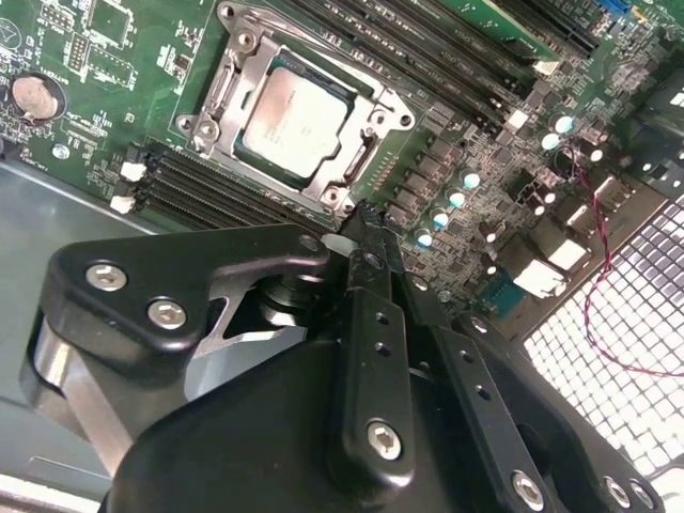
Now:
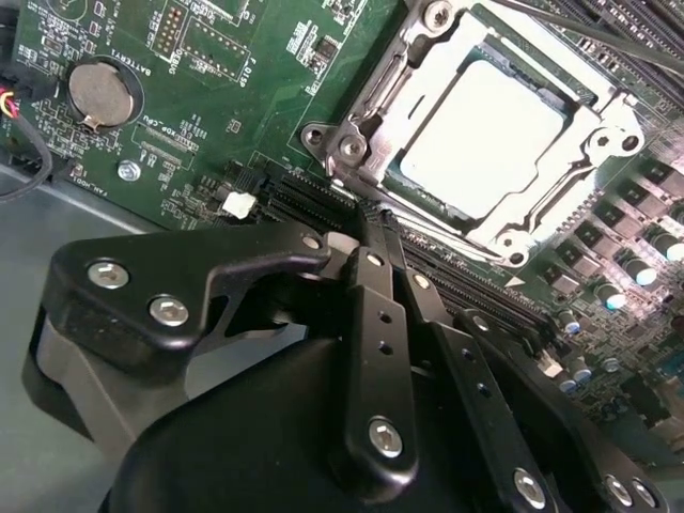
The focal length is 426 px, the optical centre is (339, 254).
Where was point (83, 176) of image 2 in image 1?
[30, 157]
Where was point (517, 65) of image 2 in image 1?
[311, 69]
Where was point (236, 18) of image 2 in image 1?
[120, 44]
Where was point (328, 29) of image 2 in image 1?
[182, 50]
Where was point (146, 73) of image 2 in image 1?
[65, 82]
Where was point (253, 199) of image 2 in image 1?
[144, 167]
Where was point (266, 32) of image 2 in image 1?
[141, 53]
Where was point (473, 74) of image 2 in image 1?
[278, 76]
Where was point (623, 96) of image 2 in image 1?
[391, 88]
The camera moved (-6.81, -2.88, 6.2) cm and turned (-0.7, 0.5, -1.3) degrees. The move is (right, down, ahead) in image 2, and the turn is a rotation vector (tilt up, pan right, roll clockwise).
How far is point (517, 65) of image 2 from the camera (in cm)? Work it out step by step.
Same point in image 1: (311, 69)
Lens distortion: small
With the camera's turn undone = (311, 69) rotated by (0.7, -0.5, 1.3) degrees = (311, 62)
Disparity in x = 311 - 517 = -206 px
Pixels from centre = 311 - 339 = -28 px
Depth = (focal length * move right - pixels from centre * move ahead) / disparity = (426 * (-6.81) - (-28) * 6.2) / (-206) = (-2901.06 - (-173.6)) / (-206) = -2727.46 / (-206) = 13.2 cm
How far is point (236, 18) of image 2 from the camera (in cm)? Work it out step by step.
Same point in image 1: (120, 44)
Lens distortion: small
With the camera's turn undone = (120, 44) rotated by (0.7, -0.5, 1.3) degrees = (119, 31)
Disparity in x = 119 - 236 = -117 px
Pixels from centre = 119 - 339 = -220 px
Depth = (focal length * move right - pixels from centre * move ahead) / disparity = (426 * (-6.81) - (-220) * 6.2) / (-117) = (-2901.06 - (-1364)) / (-117) = -1537.06 / (-117) = 13.1 cm
